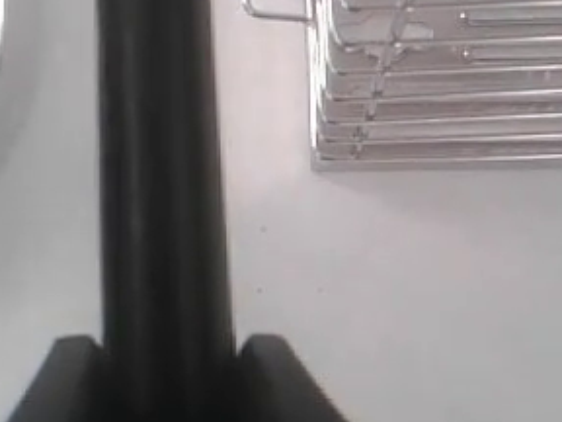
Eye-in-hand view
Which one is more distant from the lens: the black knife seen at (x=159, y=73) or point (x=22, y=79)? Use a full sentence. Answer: Looking at the black knife seen at (x=159, y=73) and point (x=22, y=79), the one further back is point (x=22, y=79).
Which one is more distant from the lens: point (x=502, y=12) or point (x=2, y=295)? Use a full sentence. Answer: Looking at point (x=502, y=12) and point (x=2, y=295), the one further back is point (x=502, y=12).
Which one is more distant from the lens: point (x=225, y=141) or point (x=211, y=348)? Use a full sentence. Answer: Looking at point (x=225, y=141) and point (x=211, y=348), the one further back is point (x=225, y=141).
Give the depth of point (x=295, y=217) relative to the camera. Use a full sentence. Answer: Point (x=295, y=217) sits 0.342 meters from the camera.
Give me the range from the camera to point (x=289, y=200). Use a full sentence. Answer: The depth of point (x=289, y=200) is 0.344 meters.
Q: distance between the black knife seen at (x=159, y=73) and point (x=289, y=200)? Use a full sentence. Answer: Going straight from the black knife seen at (x=159, y=73) to point (x=289, y=200) covers 0.230 meters.
